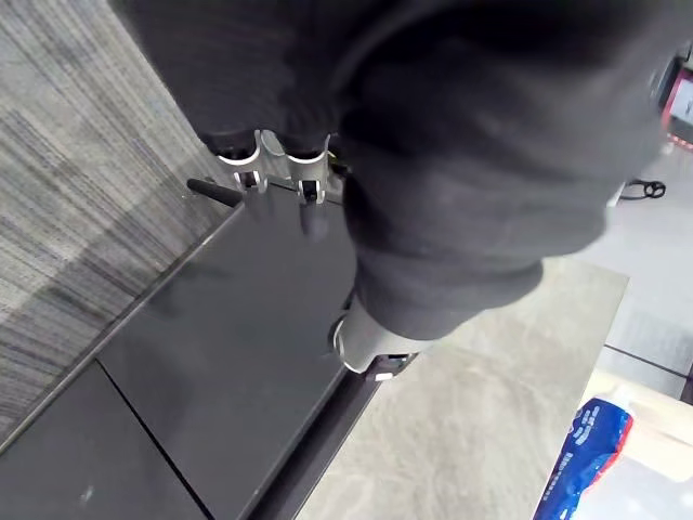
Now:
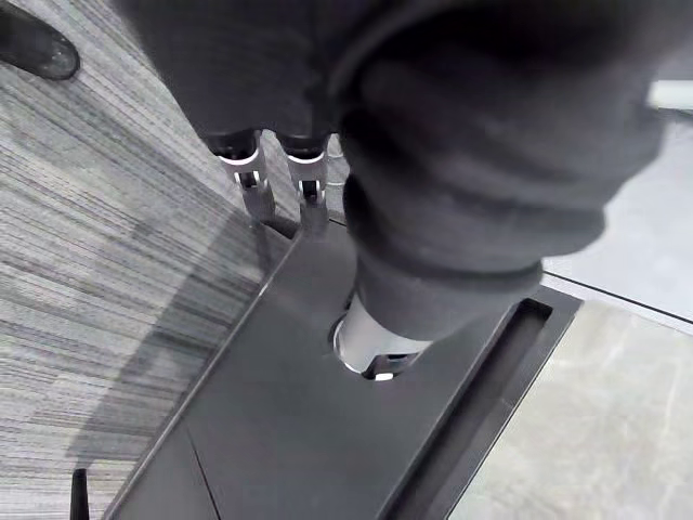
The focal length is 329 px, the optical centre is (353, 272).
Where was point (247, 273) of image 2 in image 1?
[169, 244]
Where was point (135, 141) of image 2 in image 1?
[86, 78]
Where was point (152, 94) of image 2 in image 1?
[116, 41]
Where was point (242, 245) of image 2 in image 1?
[169, 212]
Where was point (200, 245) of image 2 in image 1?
[126, 201]
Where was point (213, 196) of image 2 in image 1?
[151, 155]
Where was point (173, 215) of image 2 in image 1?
[105, 162]
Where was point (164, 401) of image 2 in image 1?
[41, 374]
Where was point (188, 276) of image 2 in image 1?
[105, 232]
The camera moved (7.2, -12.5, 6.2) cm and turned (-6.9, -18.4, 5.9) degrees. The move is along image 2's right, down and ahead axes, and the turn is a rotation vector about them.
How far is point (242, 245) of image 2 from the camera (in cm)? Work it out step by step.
In image 1: (169, 212)
Lens distortion: small
Corrected for the turn = (169, 212) rotated by (6.9, 18.4, -5.9) degrees = (281, 192)
Disparity in y = 192 - 245 = -53 px
Pixels from centre = 192 - 272 = -80 px
Depth = (focal length × move down - pixels from centre × move ahead) / disparity = (329 × (-12.5) - (-80) × 6.2) / (-53) = (-4112.5 - (-496)) / (-53) = -3616.5 / (-53) = 68.2 cm
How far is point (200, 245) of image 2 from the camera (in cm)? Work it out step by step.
In image 1: (126, 201)
Lens distortion: small
Corrected for the turn = (126, 201) rotated by (6.9, 18.4, -5.9) degrees = (247, 188)
Disparity in y = 188 - 245 = -57 px
Pixels from centre = 188 - 272 = -84 px
Depth = (focal length × move down - pixels from centre × move ahead) / disparity = (329 × (-12.5) - (-84) × 6.2) / (-57) = (-4112.5 - (-520.8)) / (-57) = -3591.7 / (-57) = 63.0 cm
